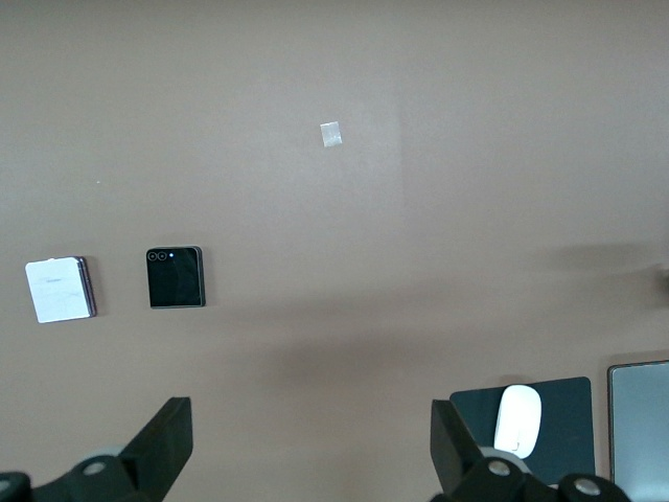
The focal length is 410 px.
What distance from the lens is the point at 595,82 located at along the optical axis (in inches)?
21.02

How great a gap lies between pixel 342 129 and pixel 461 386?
400 mm

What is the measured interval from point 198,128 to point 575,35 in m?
0.51

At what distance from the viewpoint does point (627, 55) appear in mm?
530

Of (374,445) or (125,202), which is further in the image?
(374,445)

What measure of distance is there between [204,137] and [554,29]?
483mm

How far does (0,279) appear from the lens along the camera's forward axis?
1.854 feet

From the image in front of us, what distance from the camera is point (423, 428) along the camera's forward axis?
1.937 feet

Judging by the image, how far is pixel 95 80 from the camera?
0.53 m

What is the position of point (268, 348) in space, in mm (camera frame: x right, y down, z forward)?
(-99, 133, 577)

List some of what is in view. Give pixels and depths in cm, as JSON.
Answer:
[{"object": "lavender phone", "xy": [59, 290], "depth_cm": 55.2}, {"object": "small black phone", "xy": [175, 276], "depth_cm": 55.8}]

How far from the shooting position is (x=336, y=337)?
1.885 ft

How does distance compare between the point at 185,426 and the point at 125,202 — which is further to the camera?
the point at 125,202

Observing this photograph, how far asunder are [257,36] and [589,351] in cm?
63.3

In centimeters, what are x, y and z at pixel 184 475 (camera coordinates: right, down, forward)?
(-22.9, 32.8, 59.9)

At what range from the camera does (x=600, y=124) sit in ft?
1.77

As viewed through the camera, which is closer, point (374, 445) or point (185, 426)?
point (185, 426)

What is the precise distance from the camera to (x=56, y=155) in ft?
1.79
